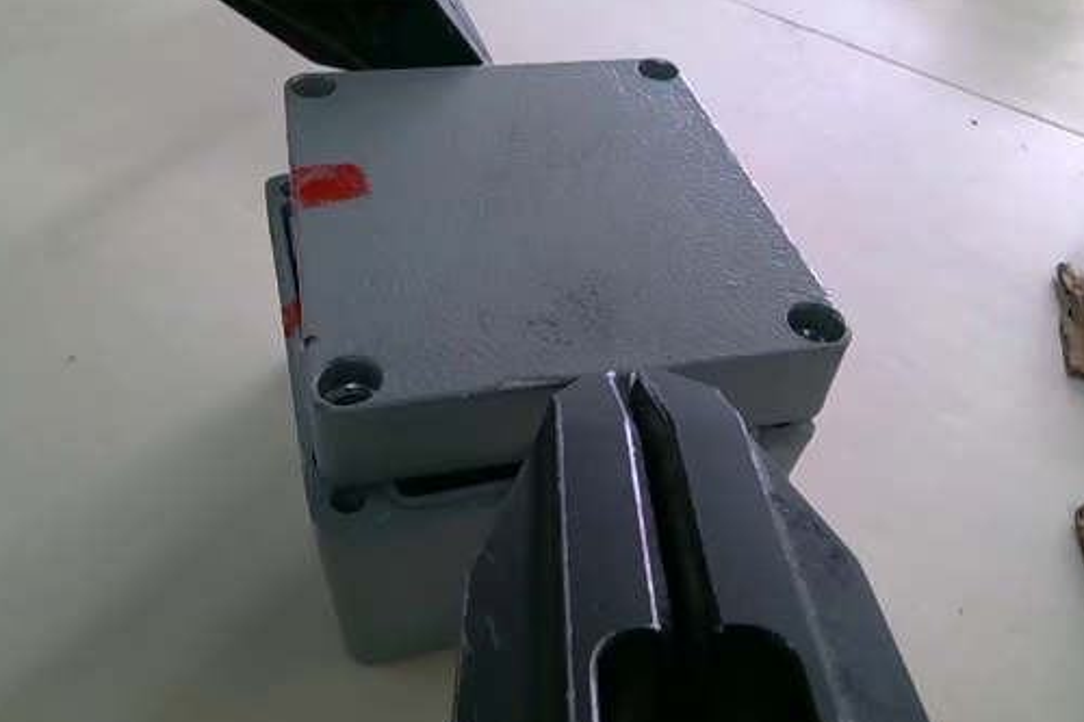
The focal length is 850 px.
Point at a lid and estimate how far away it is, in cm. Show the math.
Location: (549, 233)
Opposite edges: (295, 285), (773, 217)
Apparent span = √((773 − 295)² + (285 − 217)²) = 483 px
Physical span ≈ 7.1 cm
Depth = focal length × physical span / apparent span = 850 × 7.1 / 483 = 12.5 cm
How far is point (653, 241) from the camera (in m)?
0.123
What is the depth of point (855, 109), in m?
0.262
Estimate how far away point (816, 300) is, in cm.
11.6
